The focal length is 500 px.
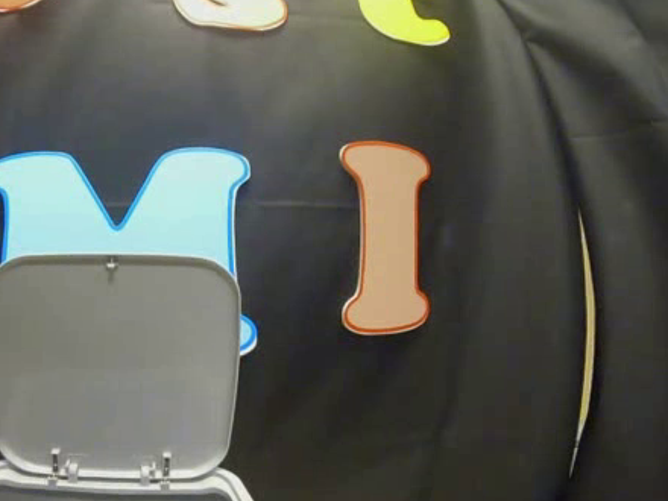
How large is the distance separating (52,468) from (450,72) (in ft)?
2.85

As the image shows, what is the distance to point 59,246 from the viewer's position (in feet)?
1.64

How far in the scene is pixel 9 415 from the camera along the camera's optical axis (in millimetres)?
273

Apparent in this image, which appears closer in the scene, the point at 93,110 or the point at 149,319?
the point at 149,319

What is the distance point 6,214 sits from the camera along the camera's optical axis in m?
0.49

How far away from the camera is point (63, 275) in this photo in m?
0.30

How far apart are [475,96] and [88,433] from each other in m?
0.82

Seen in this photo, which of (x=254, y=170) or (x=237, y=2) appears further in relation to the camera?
(x=237, y=2)

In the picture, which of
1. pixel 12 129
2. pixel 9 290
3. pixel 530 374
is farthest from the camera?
pixel 530 374

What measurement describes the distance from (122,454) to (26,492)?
0.09m

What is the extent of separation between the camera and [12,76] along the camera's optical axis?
0.53m

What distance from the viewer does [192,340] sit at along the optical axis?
0.33 m

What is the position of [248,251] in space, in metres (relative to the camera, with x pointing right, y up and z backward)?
(-0.108, -0.001, -0.602)

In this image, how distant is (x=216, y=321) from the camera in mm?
337

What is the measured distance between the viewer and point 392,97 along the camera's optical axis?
0.74 metres

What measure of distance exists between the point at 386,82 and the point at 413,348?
1.495 ft

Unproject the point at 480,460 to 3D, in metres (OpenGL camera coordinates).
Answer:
(0.280, -0.363, -0.721)

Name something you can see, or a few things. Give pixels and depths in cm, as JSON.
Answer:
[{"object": "grey plastic desktop bin", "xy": [111, 374], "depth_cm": 30.7}]
